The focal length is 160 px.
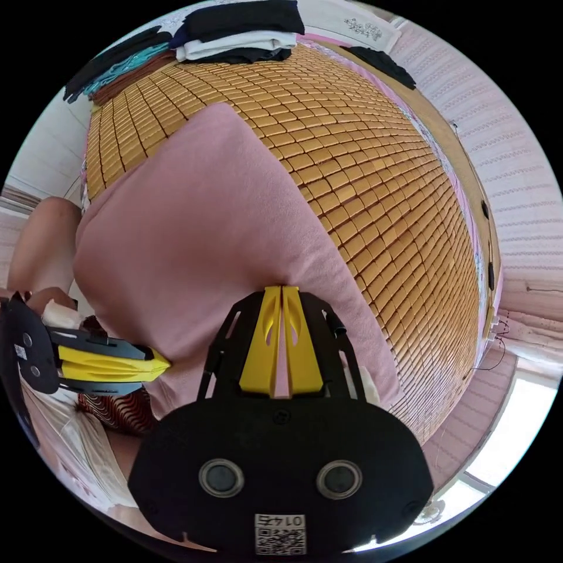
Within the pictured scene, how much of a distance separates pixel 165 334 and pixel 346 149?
0.405 meters

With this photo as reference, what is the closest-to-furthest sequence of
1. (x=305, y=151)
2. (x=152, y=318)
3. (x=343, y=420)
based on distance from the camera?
(x=343, y=420) → (x=152, y=318) → (x=305, y=151)

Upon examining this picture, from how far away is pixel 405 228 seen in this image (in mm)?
262

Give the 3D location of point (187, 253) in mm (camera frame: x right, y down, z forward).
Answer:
(-102, -36, 157)

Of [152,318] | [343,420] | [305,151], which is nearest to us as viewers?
[343,420]

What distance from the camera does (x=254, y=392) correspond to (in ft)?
0.188

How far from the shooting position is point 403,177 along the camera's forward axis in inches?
10.20

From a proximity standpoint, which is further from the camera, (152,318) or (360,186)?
(360,186)

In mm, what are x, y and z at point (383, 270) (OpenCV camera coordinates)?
(173, -29, 252)

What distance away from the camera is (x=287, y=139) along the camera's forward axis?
0.656ft

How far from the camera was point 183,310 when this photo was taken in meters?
0.165

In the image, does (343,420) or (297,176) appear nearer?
(343,420)

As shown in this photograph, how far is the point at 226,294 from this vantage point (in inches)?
6.66

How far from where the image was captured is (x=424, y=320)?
28.7 cm

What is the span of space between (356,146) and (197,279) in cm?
36.0

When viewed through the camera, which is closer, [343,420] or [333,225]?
[343,420]

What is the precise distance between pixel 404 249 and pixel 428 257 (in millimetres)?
94

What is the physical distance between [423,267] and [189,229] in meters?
0.424

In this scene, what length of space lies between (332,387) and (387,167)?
0.407 metres

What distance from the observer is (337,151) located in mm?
220

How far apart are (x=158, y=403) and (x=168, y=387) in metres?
0.043

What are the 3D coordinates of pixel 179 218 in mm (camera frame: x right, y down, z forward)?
(-108, -72, 144)

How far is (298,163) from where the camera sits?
205 mm
